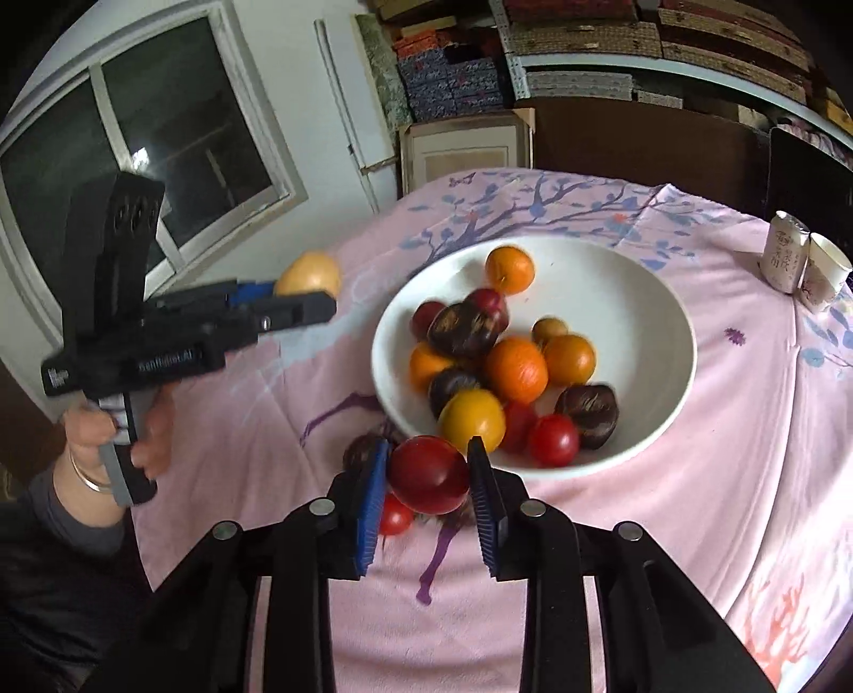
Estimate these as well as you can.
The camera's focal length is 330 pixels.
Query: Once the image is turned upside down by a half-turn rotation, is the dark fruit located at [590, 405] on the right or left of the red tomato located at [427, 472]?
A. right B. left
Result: B
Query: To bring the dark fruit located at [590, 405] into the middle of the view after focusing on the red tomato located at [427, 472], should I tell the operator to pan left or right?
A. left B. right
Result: B
